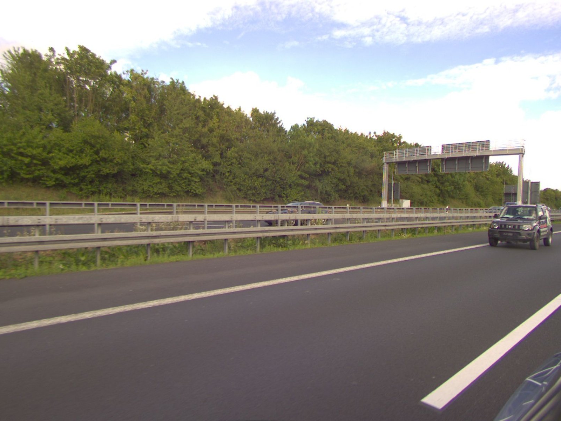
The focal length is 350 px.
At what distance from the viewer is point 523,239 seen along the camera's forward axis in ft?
45.8

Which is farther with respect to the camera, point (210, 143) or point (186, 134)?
point (210, 143)

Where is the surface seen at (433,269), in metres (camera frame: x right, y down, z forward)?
(3.66, 1.36, 8.62)

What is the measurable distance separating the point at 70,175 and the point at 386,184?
40.2 metres

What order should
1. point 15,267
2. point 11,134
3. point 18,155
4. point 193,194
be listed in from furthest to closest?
point 193,194 → point 18,155 → point 11,134 → point 15,267

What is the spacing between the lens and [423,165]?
48.5 metres

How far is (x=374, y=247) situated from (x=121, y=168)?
22.8 metres

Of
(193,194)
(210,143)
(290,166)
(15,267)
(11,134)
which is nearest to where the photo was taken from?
(15,267)

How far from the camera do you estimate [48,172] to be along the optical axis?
81.2 ft

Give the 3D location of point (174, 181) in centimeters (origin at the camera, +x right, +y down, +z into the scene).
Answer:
(-1005, -260, 3238)

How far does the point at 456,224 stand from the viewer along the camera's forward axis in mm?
24250

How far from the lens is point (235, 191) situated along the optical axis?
37.0 metres

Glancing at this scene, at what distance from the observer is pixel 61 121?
27.2 meters

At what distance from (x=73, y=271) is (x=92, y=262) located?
1.08 metres

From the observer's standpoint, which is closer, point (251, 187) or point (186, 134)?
point (186, 134)

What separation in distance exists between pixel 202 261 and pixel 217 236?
1.61m

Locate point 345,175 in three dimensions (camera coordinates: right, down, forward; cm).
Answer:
(872, -458, 4759)

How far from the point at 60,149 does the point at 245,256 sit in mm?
22597

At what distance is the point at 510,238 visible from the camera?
14190mm

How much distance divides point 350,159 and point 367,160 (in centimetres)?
897

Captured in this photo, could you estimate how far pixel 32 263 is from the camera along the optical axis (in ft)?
28.4

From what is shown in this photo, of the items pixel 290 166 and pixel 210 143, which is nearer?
pixel 210 143

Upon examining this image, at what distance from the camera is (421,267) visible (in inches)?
346
